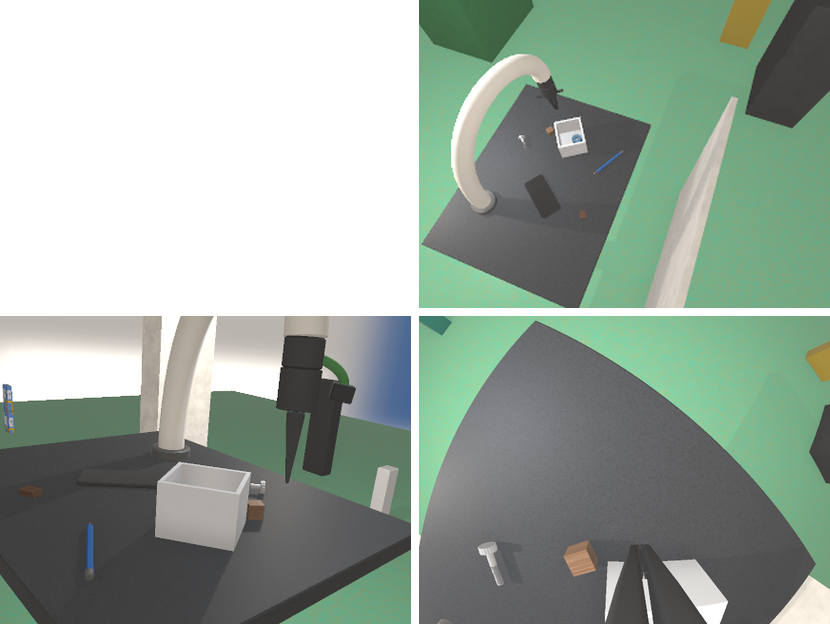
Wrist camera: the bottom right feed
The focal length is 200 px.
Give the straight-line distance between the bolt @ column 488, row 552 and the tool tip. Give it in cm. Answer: 17.6 cm in a straight line.
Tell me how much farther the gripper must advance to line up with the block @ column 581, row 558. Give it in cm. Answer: 5.6 cm.
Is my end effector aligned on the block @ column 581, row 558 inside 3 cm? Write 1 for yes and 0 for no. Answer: 0
